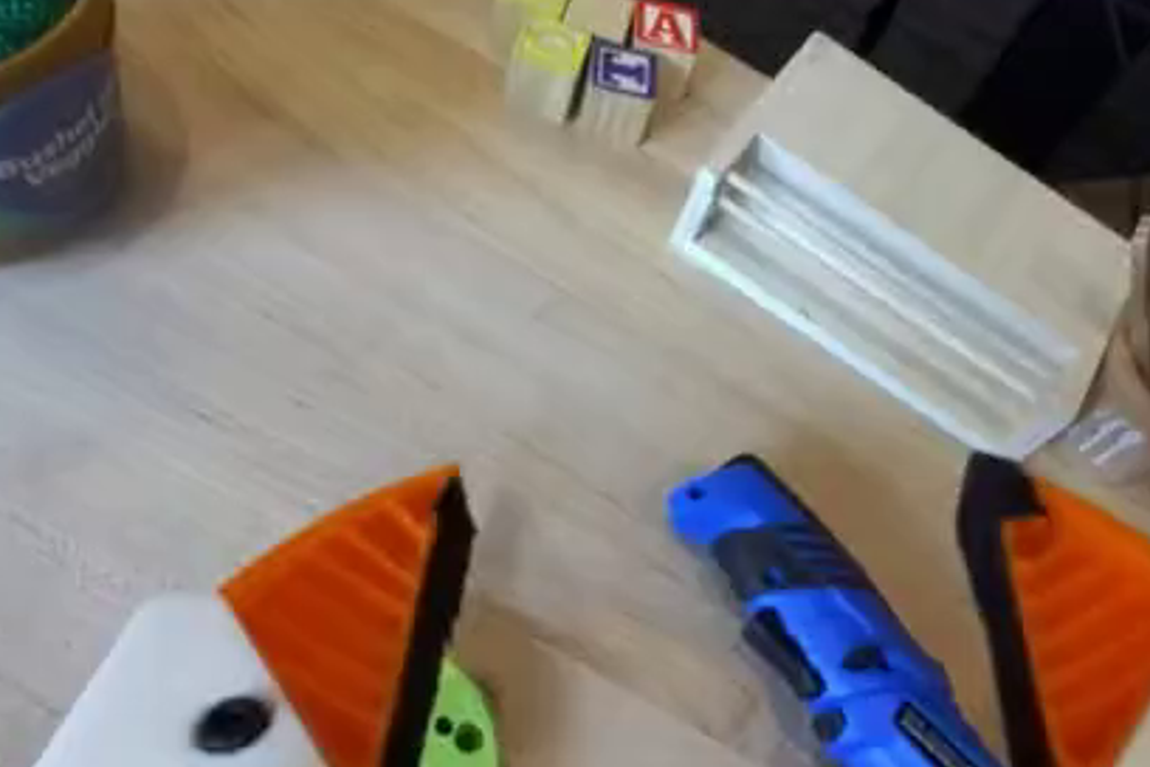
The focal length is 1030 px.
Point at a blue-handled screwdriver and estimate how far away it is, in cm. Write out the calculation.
Position in the image: (869, 697)
Edges: (825, 755), (946, 673)
Apparent size = √((946 - 825)² + (755 - 673)²) = 146 px
Actual size ≈ 5.1 cm
Depth = focal length × actual size / apparent size = 1030 × 5.1 / 146 = 36.0 cm
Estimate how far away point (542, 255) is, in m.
0.446
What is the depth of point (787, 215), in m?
0.448
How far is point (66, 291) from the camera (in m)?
0.378
